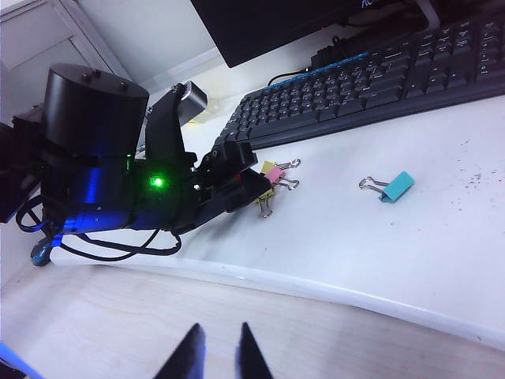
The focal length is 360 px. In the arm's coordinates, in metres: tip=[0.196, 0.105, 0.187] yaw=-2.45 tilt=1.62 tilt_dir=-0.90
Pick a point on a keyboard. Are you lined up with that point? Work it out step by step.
Keyboard: pixel (451, 65)
Spot straight below the gripper: below the image
Gap right in the image ~ 0.182 m
Gap up in the image ~ 0.314 m
Image right, in the arm's axes = (cos(yaw), sin(yaw)) = (cos(-2.45), sin(-2.45)) = (-0.770, -0.638)
Image up, in the arm's axes = (-sin(yaw), cos(yaw)) = (0.638, -0.770)
Move = gap right * image right + gap up * image up = 0.182 * (-0.770, -0.638) + 0.314 * (0.638, -0.770) = (0.060, -0.358) m
New position = tip + move = (0.196, 0.105) + (0.060, -0.358) = (0.256, -0.253) m
Distance to move = sqrt(0.060**2 + (-0.358)**2) = 0.363 m
Lined up (within 0.02 m)? 0.363 >= 0.02, so no
